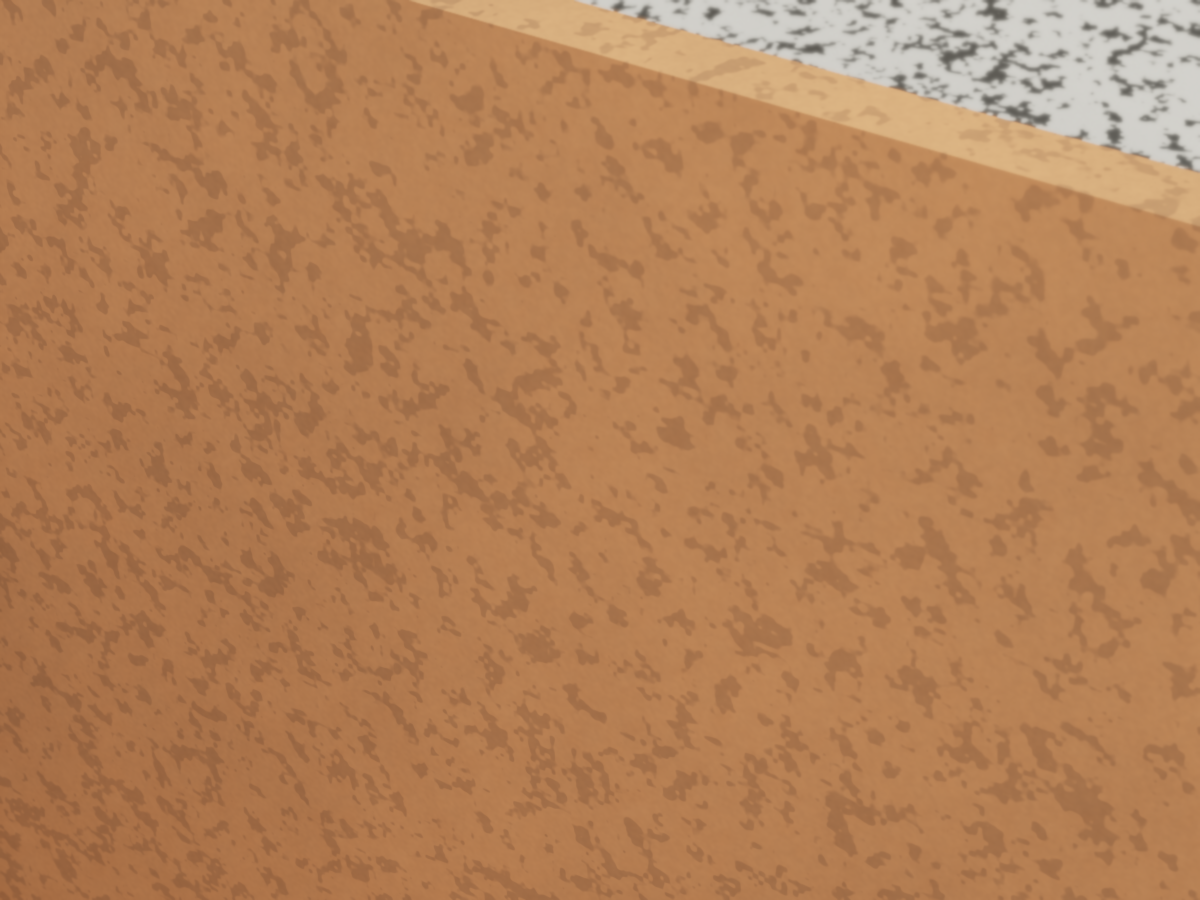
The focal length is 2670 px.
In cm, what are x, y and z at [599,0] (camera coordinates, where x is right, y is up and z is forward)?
(0.0, 10.4, 61.7)

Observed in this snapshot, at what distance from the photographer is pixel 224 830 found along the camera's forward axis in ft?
1.075

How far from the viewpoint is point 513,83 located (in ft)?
0.779

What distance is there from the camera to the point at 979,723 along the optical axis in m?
0.246

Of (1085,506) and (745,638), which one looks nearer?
(1085,506)

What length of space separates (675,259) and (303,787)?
10.3 cm

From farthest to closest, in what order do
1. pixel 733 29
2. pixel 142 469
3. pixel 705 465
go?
pixel 733 29
pixel 142 469
pixel 705 465

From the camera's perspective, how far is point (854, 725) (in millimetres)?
255

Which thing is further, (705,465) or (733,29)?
(733,29)

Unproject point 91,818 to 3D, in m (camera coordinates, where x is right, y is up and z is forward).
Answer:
(-0.066, -0.047, 0.344)

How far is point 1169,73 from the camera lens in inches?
22.94

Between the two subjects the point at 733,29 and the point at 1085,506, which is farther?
the point at 733,29

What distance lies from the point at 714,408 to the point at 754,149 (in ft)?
0.093

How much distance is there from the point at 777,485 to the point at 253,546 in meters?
0.074

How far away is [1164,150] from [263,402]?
0.320m

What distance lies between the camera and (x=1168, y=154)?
0.554 m

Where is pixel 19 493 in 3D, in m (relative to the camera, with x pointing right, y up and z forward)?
(-0.068, -0.005, 0.315)

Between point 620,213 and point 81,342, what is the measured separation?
0.265 ft

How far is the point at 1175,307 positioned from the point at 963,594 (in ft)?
0.129

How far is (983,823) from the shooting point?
25.2 cm

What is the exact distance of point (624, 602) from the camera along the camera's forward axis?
0.265m

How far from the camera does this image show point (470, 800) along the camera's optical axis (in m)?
0.296

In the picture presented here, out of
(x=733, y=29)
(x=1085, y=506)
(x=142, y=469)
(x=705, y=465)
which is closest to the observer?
(x=1085, y=506)
